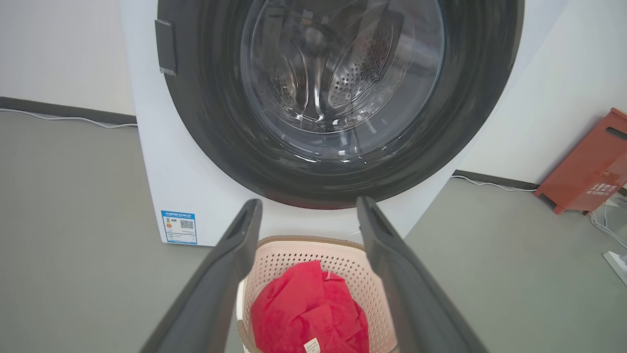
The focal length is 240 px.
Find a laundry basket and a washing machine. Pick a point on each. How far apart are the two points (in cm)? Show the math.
Laundry basket: pixel (284, 251), depth ≈ 52.4 cm
Washing machine: pixel (316, 101), depth ≈ 42.1 cm
Offset across the image ≈ 31.1 cm
Depth offset = 52.4 − 42.1 = 10.3 cm
Total distance = √(offset across the image² + depth offset²) = √(31.1² + 10.3²) = 32.8 cm
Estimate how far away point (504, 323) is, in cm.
61.9
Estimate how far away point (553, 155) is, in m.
1.167
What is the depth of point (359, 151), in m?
0.446
